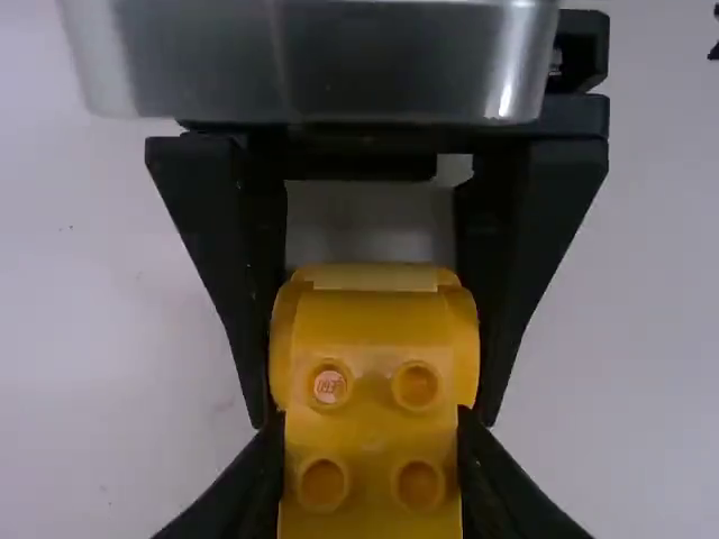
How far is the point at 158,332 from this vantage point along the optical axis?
0.475 ft

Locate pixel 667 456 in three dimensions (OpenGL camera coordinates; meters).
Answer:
(0.091, -0.056, -0.133)

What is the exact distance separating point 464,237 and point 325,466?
88 millimetres

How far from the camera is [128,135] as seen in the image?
16.7cm

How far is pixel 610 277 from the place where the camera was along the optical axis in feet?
0.491

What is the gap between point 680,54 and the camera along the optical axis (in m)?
0.177

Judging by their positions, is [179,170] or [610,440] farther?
[610,440]

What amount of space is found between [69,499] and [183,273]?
7.5cm

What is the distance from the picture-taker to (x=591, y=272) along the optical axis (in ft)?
0.493

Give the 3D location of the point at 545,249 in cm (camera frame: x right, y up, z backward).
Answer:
(4.0, 0.5, -10.0)

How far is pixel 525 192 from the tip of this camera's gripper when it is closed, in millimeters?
62

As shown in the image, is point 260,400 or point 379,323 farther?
point 260,400

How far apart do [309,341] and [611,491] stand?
0.108 metres

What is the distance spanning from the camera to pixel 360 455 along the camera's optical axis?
80mm

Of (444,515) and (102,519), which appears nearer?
(444,515)

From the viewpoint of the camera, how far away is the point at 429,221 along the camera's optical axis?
0.156 metres

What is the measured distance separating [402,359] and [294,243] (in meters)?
0.080

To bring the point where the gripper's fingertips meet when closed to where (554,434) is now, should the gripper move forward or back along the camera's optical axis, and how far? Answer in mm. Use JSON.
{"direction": "forward", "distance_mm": 40}

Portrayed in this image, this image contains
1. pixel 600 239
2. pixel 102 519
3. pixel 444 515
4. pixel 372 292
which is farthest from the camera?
pixel 600 239

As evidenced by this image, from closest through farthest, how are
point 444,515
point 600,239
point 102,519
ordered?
point 444,515
point 102,519
point 600,239

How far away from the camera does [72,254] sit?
153mm

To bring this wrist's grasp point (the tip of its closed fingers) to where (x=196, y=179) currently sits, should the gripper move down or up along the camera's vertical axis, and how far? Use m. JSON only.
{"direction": "up", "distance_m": 0.054}

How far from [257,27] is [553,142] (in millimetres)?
65

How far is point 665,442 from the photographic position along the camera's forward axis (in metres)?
0.134

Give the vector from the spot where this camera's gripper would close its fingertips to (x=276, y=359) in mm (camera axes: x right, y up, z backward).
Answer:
(-21, 15, -3)

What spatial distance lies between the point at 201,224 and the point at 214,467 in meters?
0.080

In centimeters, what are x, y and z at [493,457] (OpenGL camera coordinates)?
(2.0, -2.9, -7.0)
